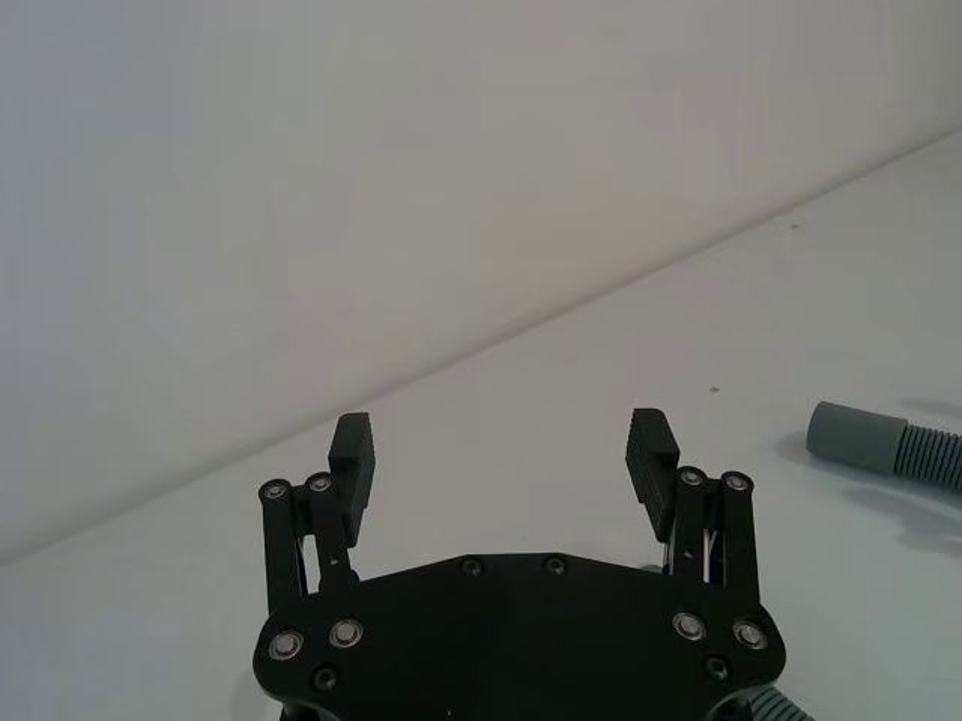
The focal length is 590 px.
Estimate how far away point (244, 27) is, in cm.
33.3
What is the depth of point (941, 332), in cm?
35.6
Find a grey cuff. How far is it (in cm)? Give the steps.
Location: (856, 434)
Edges: (848, 463), (862, 410)
Apparent size = √((862 - 848)² + (463 - 410)²) = 55 px
Actual size ≈ 2.6 cm
Distance = focal length · actual size / apparent size = 590 · 2.6 / 55 = 27.9 cm
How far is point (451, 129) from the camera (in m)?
0.41
